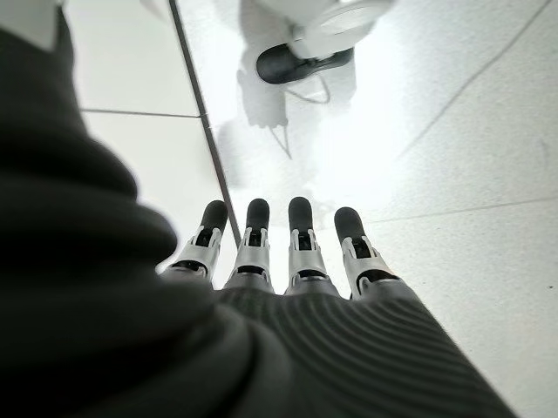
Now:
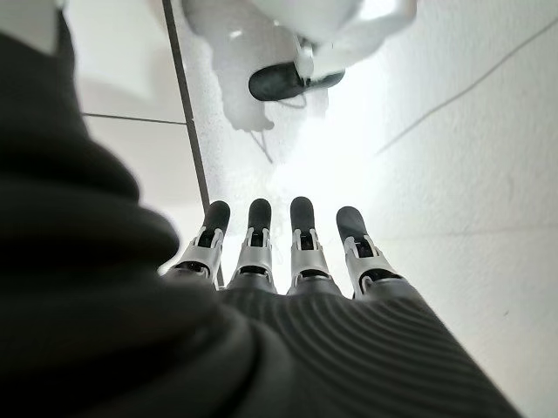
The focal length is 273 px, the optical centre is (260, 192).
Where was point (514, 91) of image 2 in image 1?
[541, 49]
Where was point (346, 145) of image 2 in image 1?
[362, 125]
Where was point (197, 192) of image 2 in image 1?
[216, 187]
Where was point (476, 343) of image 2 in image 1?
[517, 321]
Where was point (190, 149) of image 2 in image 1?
[206, 143]
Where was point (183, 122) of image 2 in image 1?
[197, 115]
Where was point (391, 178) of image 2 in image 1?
[413, 155]
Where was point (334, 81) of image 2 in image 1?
[345, 58]
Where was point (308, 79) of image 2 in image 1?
[313, 59]
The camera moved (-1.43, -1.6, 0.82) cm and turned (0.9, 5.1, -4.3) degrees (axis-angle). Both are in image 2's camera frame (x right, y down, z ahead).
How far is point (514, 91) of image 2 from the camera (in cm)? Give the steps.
Match in image 1: (541, 49)
Lens distortion: too large to triangulate
Estimated depth ≈ 53.3 cm
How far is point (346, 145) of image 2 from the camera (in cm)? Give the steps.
Match in image 1: (362, 125)
Lens distortion: small
Without the rotation = (362, 125) rotated by (-0.9, -5.1, 4.3) degrees = (339, 138)
Disparity in x = 339 − 346 = -7 px, too small to triangulate
Estimated depth ≈ 57.9 cm
